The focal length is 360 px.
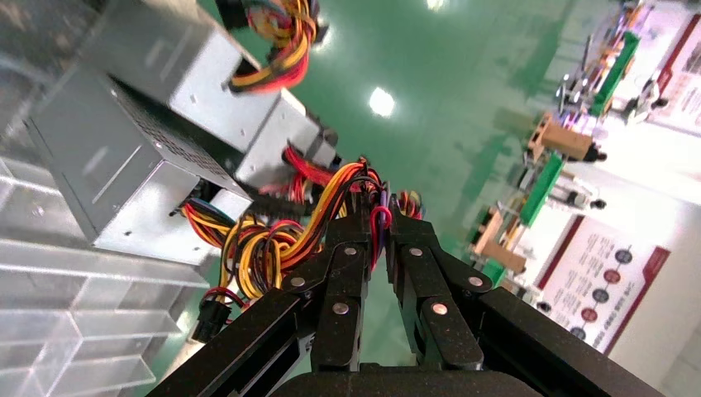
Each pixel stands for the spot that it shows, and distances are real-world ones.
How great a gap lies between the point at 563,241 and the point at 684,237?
56.90 inches

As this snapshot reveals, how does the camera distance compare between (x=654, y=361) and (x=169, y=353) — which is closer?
(x=169, y=353)

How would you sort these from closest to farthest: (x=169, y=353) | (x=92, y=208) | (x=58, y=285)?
(x=92, y=208) < (x=58, y=285) < (x=169, y=353)

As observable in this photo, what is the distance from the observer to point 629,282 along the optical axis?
5.047 m

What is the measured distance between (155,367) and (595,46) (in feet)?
22.206

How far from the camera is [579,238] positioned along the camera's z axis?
5389mm

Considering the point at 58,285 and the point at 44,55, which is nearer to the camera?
the point at 44,55

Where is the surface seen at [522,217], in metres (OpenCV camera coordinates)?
(2.313, 0.205, 4.907)

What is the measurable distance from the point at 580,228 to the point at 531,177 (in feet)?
3.845

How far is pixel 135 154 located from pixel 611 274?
249.71 inches

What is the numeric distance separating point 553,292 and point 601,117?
269.1 cm

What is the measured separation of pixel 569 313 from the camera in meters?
5.300

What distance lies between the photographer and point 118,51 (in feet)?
0.938

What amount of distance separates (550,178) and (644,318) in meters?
2.378

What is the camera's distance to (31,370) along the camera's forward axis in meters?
0.399

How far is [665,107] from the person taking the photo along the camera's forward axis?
16.885 feet

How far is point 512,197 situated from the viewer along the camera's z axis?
5.323 m

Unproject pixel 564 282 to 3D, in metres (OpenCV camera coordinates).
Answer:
(3.171, 1.210, 5.389)

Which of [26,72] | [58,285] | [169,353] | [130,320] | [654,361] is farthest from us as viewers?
[654,361]

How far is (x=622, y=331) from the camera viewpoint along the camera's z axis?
197.03 inches

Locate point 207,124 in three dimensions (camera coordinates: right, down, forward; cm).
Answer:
(-11.2, -6.0, 27.6)

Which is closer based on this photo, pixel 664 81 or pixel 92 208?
pixel 92 208

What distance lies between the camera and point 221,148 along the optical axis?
326mm
